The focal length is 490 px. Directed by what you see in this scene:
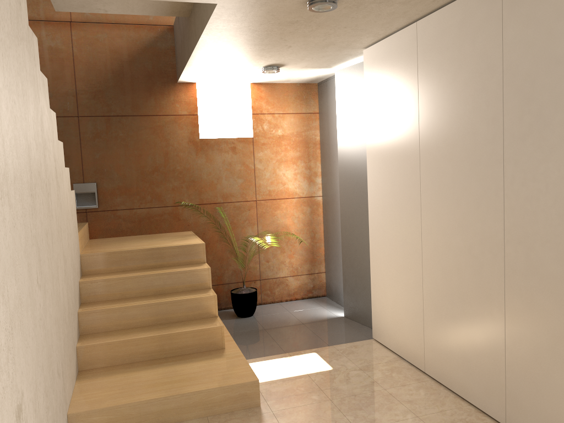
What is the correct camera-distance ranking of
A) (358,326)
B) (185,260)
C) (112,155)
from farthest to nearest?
(112,155) → (358,326) → (185,260)

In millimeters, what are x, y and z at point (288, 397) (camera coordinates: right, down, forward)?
(46, 1249, 3282)

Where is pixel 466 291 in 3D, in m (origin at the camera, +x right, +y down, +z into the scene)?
(1.14, 0.49, 3.02)

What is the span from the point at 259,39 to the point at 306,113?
2059 mm

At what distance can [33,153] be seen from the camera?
242cm

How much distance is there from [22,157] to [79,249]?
2041 mm

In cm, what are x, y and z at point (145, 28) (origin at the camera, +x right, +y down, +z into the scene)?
(-142, -190, 507)

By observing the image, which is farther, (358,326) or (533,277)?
(358,326)

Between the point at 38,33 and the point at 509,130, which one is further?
the point at 38,33

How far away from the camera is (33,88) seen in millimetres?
2553

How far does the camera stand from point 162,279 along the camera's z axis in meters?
4.07

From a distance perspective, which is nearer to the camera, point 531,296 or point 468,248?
point 531,296

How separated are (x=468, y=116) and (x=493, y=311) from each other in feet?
3.75

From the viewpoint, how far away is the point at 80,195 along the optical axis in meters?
5.04

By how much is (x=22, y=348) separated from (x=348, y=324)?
11.2 ft

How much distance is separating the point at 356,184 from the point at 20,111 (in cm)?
314

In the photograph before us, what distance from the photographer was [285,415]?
305 cm

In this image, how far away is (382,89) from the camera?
3825mm

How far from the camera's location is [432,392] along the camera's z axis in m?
3.25

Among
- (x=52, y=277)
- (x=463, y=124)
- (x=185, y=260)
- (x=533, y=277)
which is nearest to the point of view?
(x=533, y=277)

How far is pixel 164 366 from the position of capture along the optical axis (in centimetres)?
346

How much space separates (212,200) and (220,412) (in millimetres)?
2719

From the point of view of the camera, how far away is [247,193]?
18.1 ft
